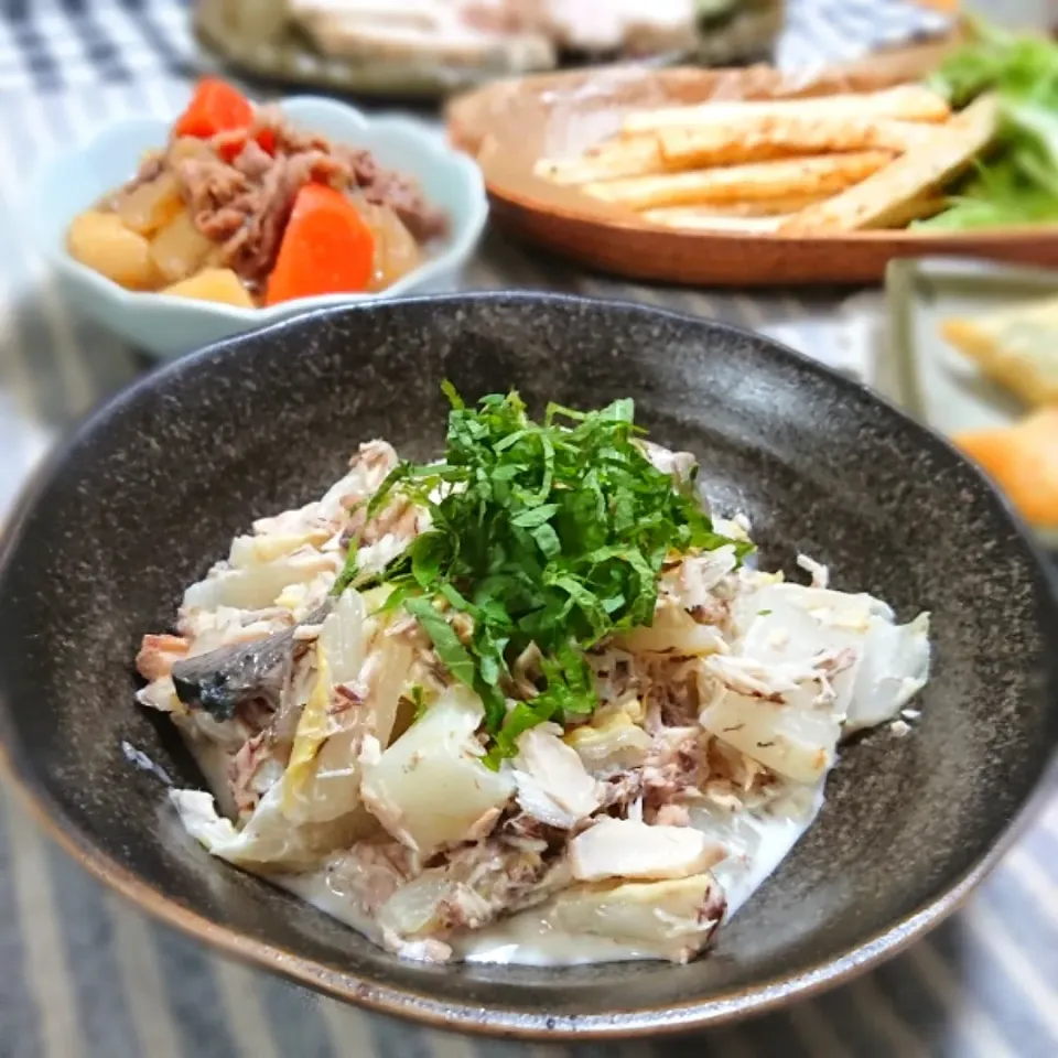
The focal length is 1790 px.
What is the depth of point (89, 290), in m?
0.49
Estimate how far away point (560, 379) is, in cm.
47.2
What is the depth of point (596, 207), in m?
0.57
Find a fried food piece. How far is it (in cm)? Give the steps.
Pixel: (809, 107)
Edge pixels: (624, 122), (946, 103)
Apparent size = sqrt((946 - 624)**2 + (122 - 103)**2) = 323 px
Actual size ~ 11.2 cm
Depth = focal length * actual size / apparent size = 1790 * 11.2 / 323 = 62.1 cm
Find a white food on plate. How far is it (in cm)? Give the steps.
Pixel: (562, 788)
Edge pixels: (143, 700), (904, 727)
Apparent size = sqrt((904 - 143)**2 + (727 - 700)**2) = 761 px
Actual size ~ 16.3 cm
Depth = focal length * actual size / apparent size = 1790 * 16.3 / 761 = 38.3 cm
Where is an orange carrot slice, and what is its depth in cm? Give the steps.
Pixel: (322, 248)
Edge pixels: (289, 300), (345, 196)
Apparent size = sqrt((345 - 289)**2 + (300 - 196)**2) = 118 px
Actual size ~ 3.4 cm
Depth = focal length * actual size / apparent size = 1790 * 3.4 / 118 = 51.6 cm
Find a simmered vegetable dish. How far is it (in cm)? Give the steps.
Pixel: (256, 214)
Edge pixels: (81, 214), (444, 217)
Apparent size = sqrt((444 - 81)**2 + (217 - 214)**2) = 363 px
Actual size ~ 10.5 cm
Depth = focal length * actual size / apparent size = 1790 * 10.5 / 363 = 51.8 cm
